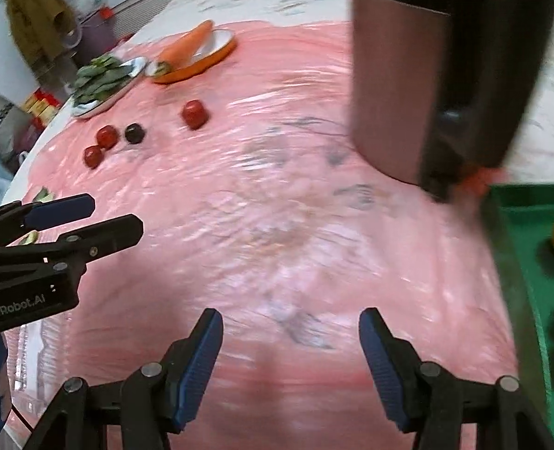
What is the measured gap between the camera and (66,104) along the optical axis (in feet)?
1.890

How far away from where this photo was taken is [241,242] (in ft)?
0.702

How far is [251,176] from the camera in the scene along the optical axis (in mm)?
247

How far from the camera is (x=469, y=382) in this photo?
0.209ft

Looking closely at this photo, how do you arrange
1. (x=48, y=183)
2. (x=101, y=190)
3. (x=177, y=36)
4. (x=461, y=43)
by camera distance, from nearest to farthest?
(x=461, y=43) → (x=101, y=190) → (x=48, y=183) → (x=177, y=36)

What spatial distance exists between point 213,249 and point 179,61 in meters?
0.354

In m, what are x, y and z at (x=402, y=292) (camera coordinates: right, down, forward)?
(0.081, 0.043, 0.169)

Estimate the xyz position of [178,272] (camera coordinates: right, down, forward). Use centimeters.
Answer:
(-7.7, 3.6, 21.1)

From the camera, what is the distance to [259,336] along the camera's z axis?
173 mm

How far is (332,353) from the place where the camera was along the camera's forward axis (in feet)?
0.512

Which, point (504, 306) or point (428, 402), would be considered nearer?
point (428, 402)

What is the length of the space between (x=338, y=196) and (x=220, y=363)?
15.1 cm

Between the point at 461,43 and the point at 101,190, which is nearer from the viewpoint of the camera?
the point at 461,43

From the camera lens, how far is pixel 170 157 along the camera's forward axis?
29.4 centimetres

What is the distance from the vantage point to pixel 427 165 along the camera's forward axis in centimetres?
20.3

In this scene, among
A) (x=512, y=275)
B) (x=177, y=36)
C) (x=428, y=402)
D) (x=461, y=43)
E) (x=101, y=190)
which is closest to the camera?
(x=428, y=402)

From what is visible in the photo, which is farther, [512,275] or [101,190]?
[101,190]

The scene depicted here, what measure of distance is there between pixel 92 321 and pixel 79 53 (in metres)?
2.182

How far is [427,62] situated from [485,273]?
0.484ft

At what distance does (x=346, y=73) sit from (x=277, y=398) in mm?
340

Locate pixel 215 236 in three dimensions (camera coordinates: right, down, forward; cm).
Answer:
(-4.8, 0.9, 22.1)

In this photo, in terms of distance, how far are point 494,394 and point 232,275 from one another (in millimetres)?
176

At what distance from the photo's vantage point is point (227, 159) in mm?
266
